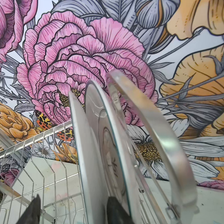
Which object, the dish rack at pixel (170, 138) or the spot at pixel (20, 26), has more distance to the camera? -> The spot at pixel (20, 26) is more distant.
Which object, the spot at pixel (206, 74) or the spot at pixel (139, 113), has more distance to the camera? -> The spot at pixel (206, 74) is more distant.
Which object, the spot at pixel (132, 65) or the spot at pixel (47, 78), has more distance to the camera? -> The spot at pixel (47, 78) is more distant.
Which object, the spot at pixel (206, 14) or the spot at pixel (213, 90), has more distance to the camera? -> The spot at pixel (213, 90) is more distant.
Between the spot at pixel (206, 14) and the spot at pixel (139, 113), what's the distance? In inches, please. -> Straight line: 7.0 in.
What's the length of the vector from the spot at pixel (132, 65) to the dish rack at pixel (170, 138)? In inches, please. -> About 7.5 in, straight-line.
